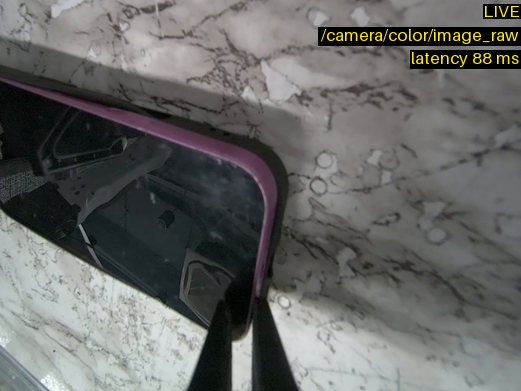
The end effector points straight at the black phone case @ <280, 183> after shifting 0.5 in to the right and 1.7 in up.
